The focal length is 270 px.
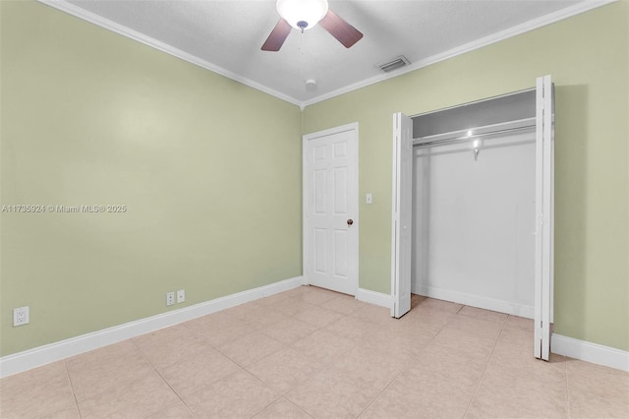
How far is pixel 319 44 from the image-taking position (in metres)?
2.71

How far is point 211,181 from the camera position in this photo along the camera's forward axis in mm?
3133

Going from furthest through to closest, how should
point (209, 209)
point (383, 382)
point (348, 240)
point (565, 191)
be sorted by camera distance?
point (348, 240)
point (209, 209)
point (565, 191)
point (383, 382)

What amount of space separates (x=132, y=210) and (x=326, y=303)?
2.36m

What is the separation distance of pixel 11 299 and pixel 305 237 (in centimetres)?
304

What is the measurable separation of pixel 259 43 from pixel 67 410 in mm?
3151

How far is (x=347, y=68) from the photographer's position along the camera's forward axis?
319cm

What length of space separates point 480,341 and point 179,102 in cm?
369

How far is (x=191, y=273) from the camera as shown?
2.95 m

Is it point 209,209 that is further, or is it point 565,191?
point 209,209

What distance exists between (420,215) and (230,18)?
308cm

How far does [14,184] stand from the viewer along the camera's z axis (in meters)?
2.00

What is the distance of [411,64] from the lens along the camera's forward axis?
3072 millimetres

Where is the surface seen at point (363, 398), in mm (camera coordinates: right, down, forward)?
(303, 1177, 1703)

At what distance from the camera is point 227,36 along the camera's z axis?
8.46 feet

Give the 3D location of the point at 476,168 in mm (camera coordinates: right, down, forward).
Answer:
(1929, -487, 3268)

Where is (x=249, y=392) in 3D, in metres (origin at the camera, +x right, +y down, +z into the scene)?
(-0.42, 1.18, 1.76)

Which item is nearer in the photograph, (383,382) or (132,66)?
(383,382)

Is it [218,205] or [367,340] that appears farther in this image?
[218,205]

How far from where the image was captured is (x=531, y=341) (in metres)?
2.39

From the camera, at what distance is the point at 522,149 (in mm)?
2947

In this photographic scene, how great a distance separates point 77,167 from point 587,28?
4273mm

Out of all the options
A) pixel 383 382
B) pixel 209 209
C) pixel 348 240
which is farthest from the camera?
pixel 348 240
